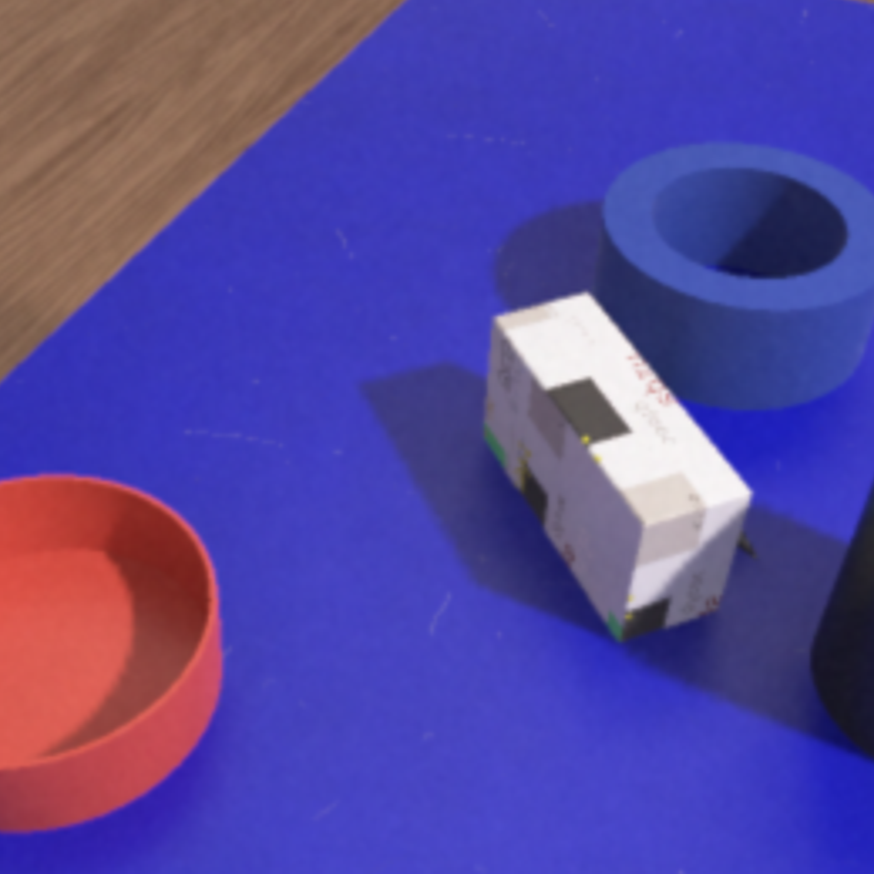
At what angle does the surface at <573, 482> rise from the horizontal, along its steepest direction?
90 deg
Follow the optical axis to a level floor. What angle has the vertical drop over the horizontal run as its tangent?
43 deg
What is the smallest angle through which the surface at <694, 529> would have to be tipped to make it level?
89 deg
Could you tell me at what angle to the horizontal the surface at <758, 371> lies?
90 deg
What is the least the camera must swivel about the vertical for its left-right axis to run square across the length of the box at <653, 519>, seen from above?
25 deg
